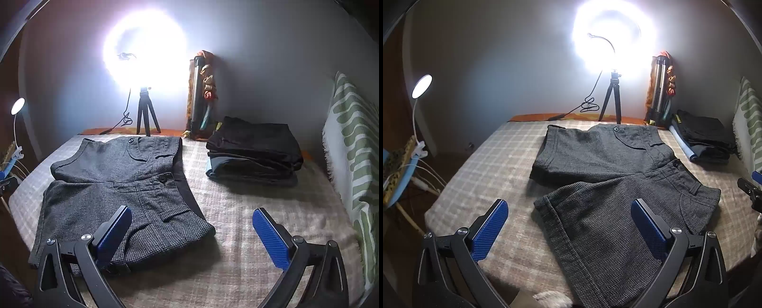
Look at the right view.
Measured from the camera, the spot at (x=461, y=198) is 0.275 m away.
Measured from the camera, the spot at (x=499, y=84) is 0.558 m away.
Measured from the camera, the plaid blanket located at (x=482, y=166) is 0.366 m away.
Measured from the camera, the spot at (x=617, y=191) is 0.248 m away.
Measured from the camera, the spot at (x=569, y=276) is 0.152 m away.
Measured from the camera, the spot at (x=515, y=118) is 0.615 m away.
